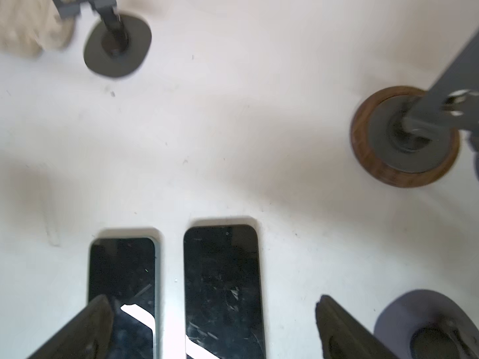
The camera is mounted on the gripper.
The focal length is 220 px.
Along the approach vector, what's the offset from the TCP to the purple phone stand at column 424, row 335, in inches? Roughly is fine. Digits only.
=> 2
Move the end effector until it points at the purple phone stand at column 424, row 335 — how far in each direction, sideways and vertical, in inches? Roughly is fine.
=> 7 right, 4 down
